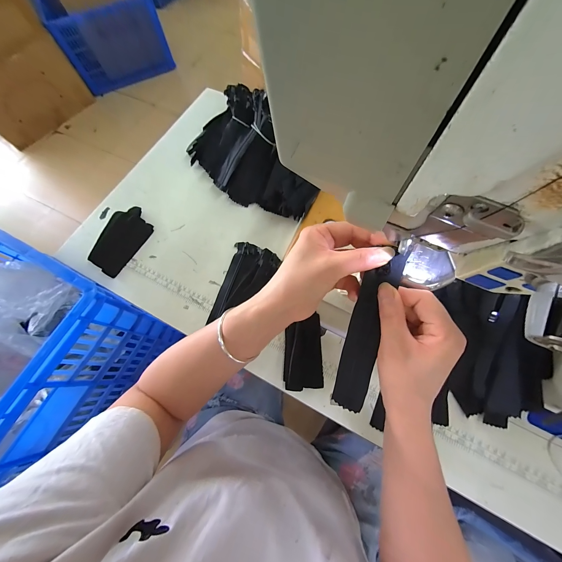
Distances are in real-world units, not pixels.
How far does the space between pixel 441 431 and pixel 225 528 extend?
0.308 m

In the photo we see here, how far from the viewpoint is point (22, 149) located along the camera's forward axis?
1.762 metres

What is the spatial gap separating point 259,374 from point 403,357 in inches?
9.85

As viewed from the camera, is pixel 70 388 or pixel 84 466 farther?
pixel 70 388

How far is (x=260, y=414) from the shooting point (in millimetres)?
539

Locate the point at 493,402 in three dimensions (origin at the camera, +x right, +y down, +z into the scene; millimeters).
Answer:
(281, 161, 325)

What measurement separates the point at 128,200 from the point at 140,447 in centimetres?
48.1

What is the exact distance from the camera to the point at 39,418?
0.424 meters

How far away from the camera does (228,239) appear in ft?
1.595

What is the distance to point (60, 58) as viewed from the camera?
1598mm

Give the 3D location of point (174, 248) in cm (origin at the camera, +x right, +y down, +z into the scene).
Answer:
(-21.2, -6.5, 48.8)

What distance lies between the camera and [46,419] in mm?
436

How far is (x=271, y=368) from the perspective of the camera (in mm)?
399

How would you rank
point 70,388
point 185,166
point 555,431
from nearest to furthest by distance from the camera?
point 555,431
point 70,388
point 185,166

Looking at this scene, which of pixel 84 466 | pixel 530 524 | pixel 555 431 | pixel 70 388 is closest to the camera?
pixel 84 466

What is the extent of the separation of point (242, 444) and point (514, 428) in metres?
0.398

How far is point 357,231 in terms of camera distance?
0.805 ft

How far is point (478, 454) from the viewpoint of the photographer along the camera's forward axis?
338mm

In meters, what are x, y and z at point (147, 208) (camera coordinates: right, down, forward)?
(-0.284, -0.155, 0.523)

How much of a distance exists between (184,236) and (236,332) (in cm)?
31.7

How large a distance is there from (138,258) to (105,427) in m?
0.324

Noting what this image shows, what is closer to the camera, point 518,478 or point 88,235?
point 518,478

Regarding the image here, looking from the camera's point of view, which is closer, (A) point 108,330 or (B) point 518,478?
(B) point 518,478
